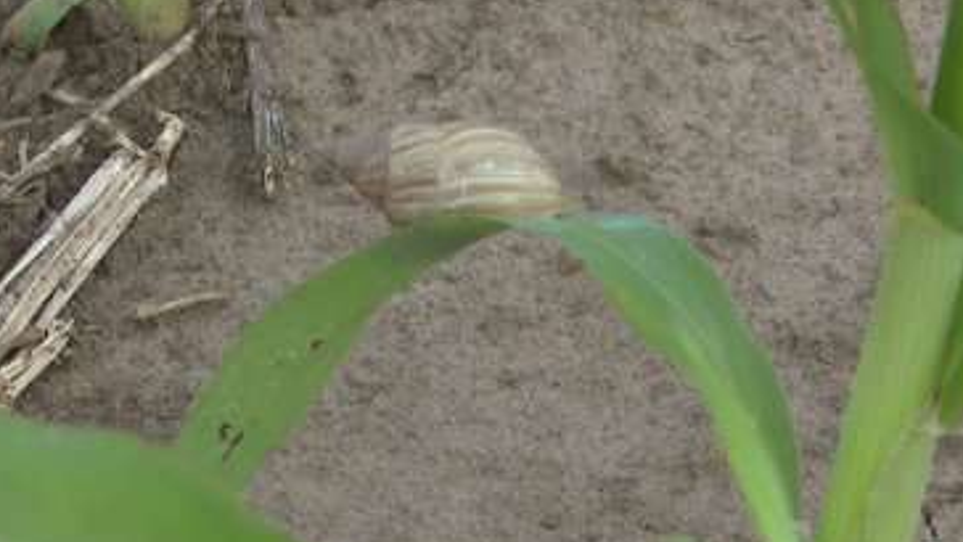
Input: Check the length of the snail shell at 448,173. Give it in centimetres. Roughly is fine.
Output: 2 cm
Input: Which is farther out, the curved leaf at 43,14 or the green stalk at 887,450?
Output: the curved leaf
